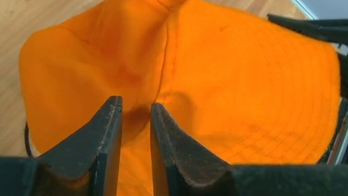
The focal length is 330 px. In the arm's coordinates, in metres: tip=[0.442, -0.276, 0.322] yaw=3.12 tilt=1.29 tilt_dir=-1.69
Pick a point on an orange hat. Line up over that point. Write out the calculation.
Orange hat: pixel (204, 62)
Where the gripper would land: (129, 110)
Offset right in the image ≈ 0.040 m
Offset up in the image ≈ 0.030 m
Image right, in the arm's axes = (cos(yaw), sin(yaw)) = (cos(3.12), sin(3.12)) = (-1.000, 0.022)
Image up, in the arm's axes = (-sin(yaw), cos(yaw)) = (-0.022, -1.000)
Move = offset right × image right + offset up × image up = 0.040 × (-1.000, 0.022) + 0.030 × (-0.022, -1.000) = (-0.041, -0.029) m
Target = tip + move = (0.442, -0.276) + (-0.041, -0.029) = (0.401, -0.305) m
Distance to move = √((-0.041)² + (-0.029)²) = 0.050 m
Lined up to begin with (within 0.02 m)? 0.050 ≥ 0.02, so no
